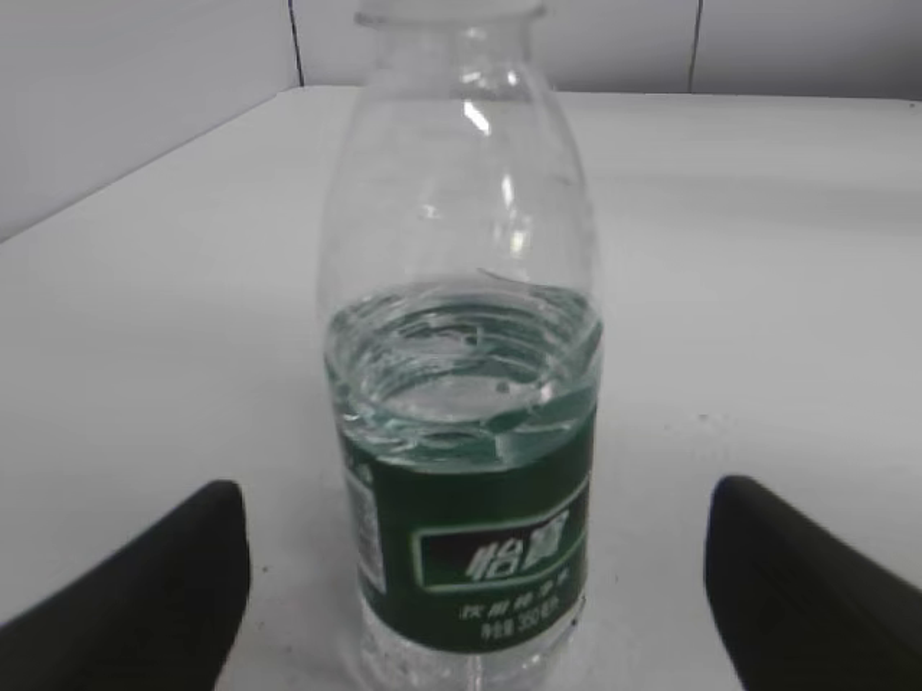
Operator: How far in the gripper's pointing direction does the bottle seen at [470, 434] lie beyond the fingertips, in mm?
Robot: 12 millimetres
